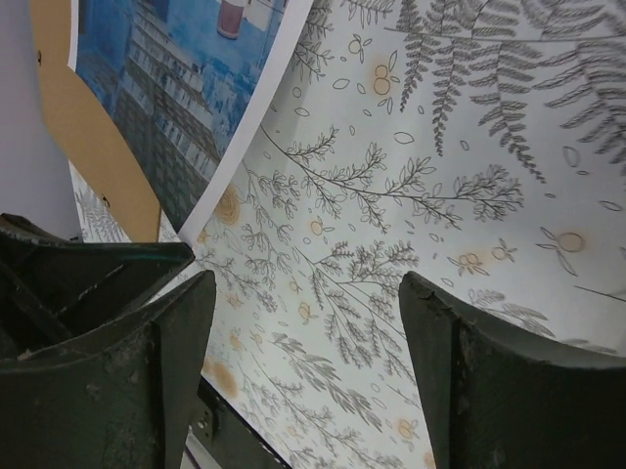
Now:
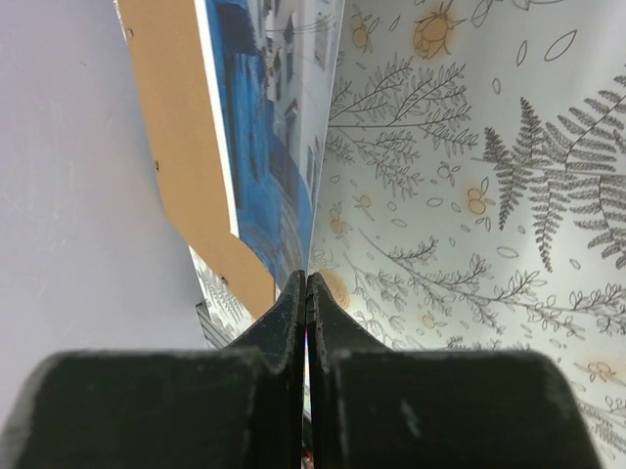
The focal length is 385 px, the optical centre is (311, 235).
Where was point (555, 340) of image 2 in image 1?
[434, 234]
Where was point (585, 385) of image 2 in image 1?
[453, 280]
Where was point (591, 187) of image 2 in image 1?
[491, 55]
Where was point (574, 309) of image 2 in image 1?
[456, 196]
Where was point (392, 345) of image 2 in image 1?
[277, 260]
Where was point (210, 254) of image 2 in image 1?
[93, 170]
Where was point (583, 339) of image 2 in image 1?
[459, 229]
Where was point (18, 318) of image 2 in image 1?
out of view
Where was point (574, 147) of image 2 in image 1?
[483, 9]
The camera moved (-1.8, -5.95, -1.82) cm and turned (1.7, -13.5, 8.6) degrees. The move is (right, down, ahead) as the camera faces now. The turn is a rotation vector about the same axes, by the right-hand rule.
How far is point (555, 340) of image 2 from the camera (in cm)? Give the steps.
In image 1: (434, 234)
Lens distortion: small
With the camera's turn undone = (434, 234) rotated by (-1.7, 13.5, -8.6) degrees = (543, 218)
Shift in y = 218 − 340 = -122 px
Pixels from centre = 218 − 235 = -17 px
Depth = (focal length × move down − pixels from centre × move ahead) / shift = (385 × (-5.95) − (-17) × (-1.82)) / (-122) = (-2290.75 − 30.94) / (-122) = -2321.69 / (-122) = 19.0 cm
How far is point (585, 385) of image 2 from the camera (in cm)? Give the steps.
In image 1: (453, 280)
Lens distortion: small
With the camera's turn undone = (453, 280) rotated by (-1.7, 13.5, -8.6) degrees = (576, 266)
Shift in y = 266 − 385 = -119 px
Pixels from centre = 266 − 235 = 31 px
Depth = (focal length × move down − pixels from centre × move ahead) / shift = (385 × (-5.95) − 31 × (-1.82)) / (-119) = (-2290.75 − (-56.42)) / (-119) = -2234.33 / (-119) = 18.8 cm
